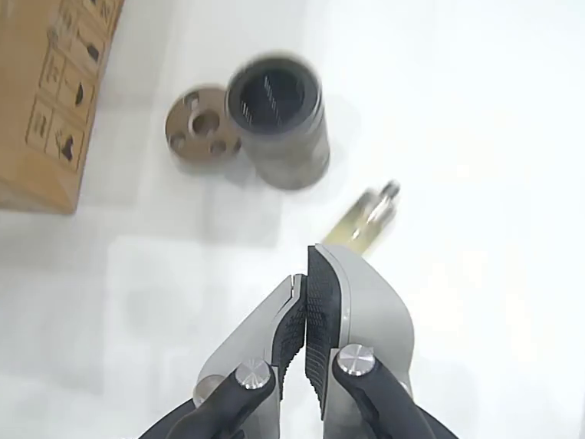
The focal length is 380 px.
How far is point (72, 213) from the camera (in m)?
0.286
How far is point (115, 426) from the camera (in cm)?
25.5
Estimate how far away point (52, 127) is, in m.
0.255
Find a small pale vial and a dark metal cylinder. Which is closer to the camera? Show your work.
Small pale vial: pixel (366, 213), depth ~ 23.7 cm
Dark metal cylinder: pixel (279, 128), depth ~ 19.2 cm
Depths: 19.2 < 23.7
Answer: dark metal cylinder
